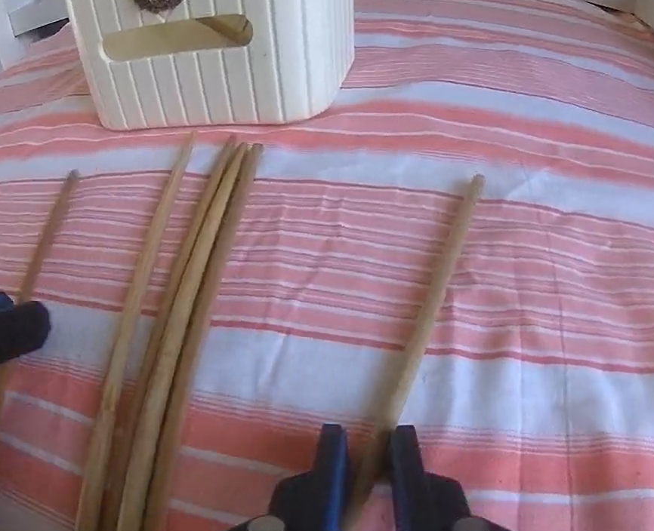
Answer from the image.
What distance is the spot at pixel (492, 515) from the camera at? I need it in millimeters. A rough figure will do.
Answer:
105
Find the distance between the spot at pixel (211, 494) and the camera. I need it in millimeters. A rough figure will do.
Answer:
115
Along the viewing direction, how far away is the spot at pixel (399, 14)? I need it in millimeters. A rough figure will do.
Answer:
409
